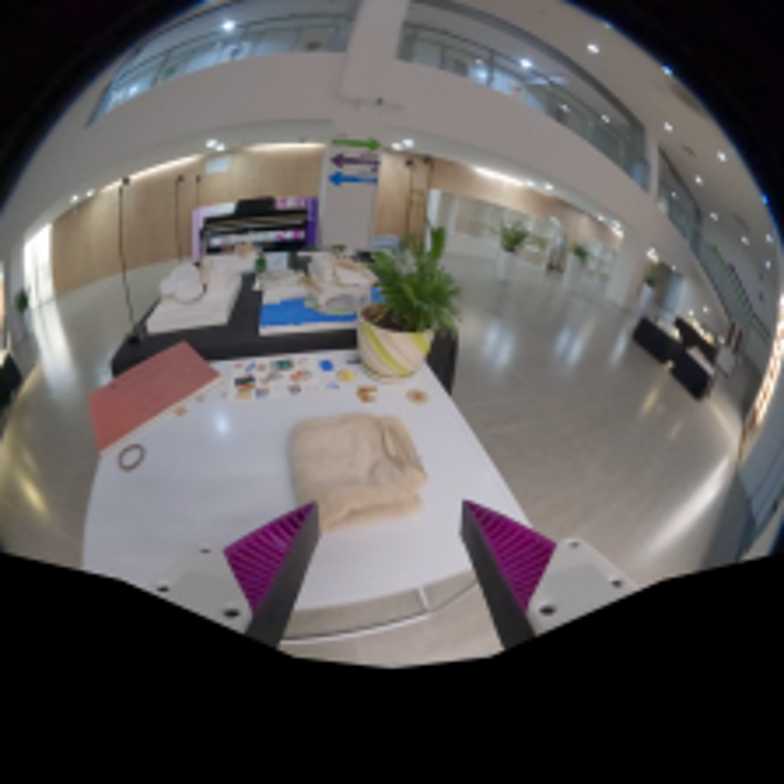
Would turning the camera left reduce the error in centring the keyboard at pixel (253, 225)?
[a] yes [b] no
Answer:
a
Would you need to subtract from the keyboard at pixel (253, 225)'s x-coordinate to reach the centre's x?
[a] yes [b] no
Answer:
b
